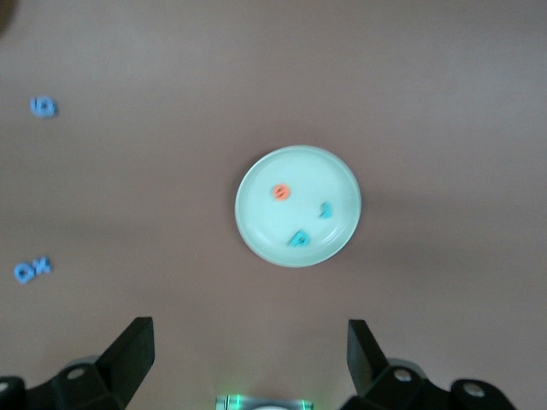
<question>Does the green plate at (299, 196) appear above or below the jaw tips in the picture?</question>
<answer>above</answer>
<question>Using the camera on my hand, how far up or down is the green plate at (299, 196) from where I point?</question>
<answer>up by 31 mm</answer>
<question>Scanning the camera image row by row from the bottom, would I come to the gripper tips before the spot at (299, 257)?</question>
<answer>yes</answer>
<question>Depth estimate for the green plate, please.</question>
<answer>around 538 mm</answer>
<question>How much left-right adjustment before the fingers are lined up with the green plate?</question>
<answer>right by 53 mm</answer>
